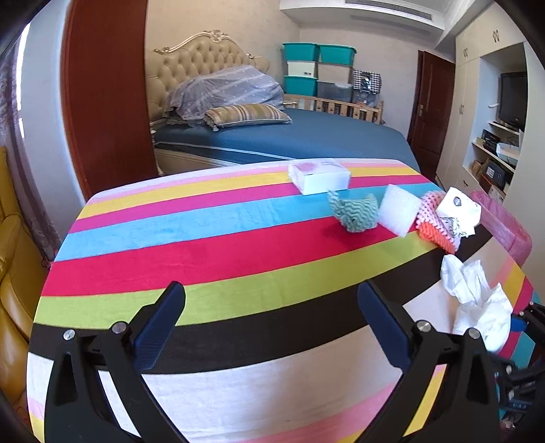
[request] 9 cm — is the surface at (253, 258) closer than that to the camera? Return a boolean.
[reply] false
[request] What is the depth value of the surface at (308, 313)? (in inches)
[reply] Looks like 7 in.
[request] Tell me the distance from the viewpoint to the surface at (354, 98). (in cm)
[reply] Around 274 cm.
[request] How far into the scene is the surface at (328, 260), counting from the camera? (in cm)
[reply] Depth: 22 cm.
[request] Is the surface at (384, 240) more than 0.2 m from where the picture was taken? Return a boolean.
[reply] true
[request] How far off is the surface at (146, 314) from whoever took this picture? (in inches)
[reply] Its depth is about 3 in.
